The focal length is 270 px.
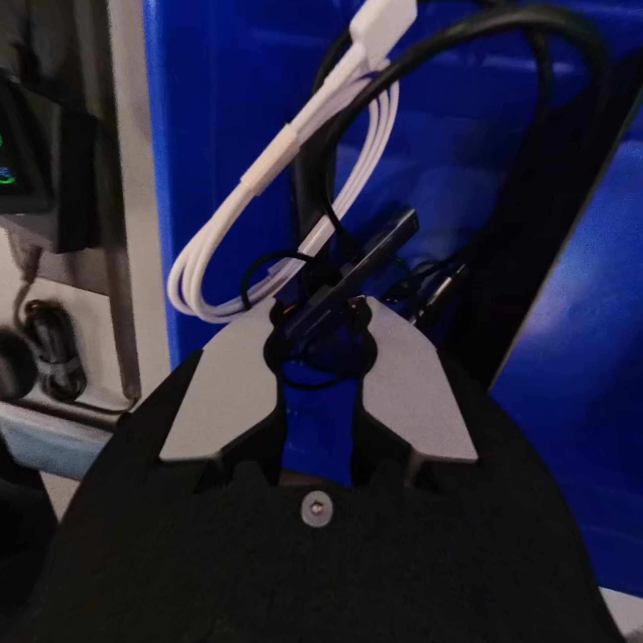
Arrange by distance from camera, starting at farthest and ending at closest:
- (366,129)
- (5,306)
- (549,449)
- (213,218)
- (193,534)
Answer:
1. (5,306)
2. (549,449)
3. (366,129)
4. (213,218)
5. (193,534)

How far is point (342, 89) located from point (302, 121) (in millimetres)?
15

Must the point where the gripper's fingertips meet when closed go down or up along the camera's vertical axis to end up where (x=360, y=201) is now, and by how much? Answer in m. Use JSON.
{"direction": "up", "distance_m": 0.067}

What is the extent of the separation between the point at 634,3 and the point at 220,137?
130 millimetres

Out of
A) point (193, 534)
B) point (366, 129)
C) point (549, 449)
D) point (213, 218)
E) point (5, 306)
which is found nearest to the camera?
point (193, 534)

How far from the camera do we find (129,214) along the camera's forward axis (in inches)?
8.22

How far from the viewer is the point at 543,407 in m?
0.21

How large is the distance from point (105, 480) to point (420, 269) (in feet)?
0.59

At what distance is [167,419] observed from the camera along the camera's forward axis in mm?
69

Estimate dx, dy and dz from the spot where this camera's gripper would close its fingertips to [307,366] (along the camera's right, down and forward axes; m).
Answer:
(-0.010, 0.046, 0.073)

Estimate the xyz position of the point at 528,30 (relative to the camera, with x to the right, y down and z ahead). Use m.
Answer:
(0.060, -0.084, 0.078)

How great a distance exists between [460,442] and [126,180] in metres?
0.26

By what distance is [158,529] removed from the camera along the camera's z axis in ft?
0.15

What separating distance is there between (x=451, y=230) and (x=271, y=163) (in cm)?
13.3

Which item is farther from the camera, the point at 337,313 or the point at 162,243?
the point at 337,313

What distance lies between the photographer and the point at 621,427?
0.648ft

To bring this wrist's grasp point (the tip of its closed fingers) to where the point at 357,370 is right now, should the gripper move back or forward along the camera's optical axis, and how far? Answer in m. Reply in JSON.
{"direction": "forward", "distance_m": 0.065}

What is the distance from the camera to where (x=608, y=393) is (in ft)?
0.64

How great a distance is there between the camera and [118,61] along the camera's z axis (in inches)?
6.72

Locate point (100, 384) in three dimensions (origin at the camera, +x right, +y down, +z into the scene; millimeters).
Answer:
(-235, 68, 287)

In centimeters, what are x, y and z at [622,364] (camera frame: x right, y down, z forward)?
(20.5, 2.9, 18.4)

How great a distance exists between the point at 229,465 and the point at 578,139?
0.16 m

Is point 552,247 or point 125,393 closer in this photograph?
point 552,247

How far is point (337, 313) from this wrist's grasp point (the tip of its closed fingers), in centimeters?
4.0

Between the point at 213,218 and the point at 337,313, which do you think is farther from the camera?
the point at 337,313

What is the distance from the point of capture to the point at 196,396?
7.6cm

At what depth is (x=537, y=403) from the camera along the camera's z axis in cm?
20.6
